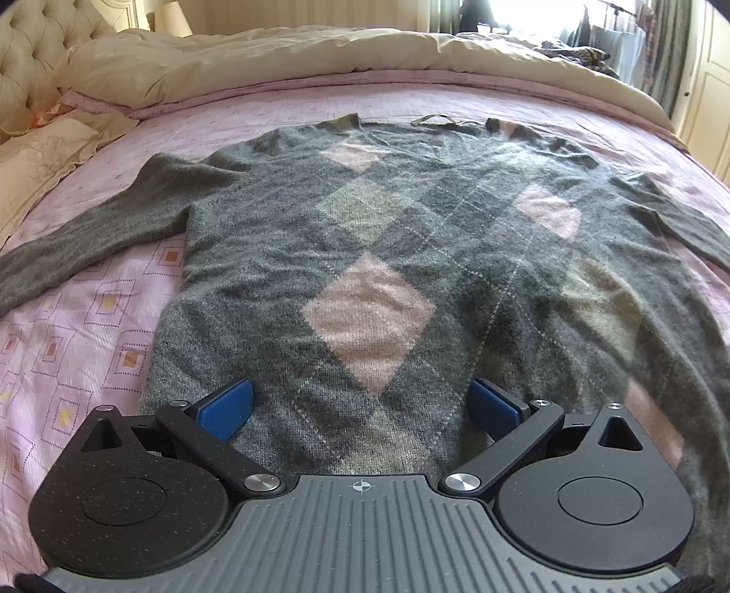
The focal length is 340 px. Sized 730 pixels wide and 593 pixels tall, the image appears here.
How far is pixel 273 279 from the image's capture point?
0.604ft

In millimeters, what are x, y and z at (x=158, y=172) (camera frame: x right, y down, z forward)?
(-195, -128, 266)

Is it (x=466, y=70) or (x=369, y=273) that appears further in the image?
(x=466, y=70)

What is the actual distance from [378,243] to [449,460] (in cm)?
13.3

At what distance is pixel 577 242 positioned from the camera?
8.15 inches

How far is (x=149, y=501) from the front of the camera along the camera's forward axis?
4.8 cm

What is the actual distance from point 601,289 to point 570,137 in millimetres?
355

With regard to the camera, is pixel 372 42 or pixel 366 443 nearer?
pixel 366 443

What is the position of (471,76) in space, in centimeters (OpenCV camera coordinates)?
(23.3, -48.5, 57.2)

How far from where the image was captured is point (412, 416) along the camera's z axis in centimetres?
13.2

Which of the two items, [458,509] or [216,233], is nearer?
[458,509]

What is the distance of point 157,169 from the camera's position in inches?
10.49

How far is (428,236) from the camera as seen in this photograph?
208 millimetres

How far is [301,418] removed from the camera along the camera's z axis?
0.132m

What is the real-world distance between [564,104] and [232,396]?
0.854 meters

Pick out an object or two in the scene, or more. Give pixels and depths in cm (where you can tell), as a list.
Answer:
- pink patterned bedsheet [91, 319]: 17.4 cm
- cream tufted headboard [18, 59]
- pale rumpled duvet [256, 54]: 52.0 cm

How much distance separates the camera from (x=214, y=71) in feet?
1.697

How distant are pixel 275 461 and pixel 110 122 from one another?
2.583ft
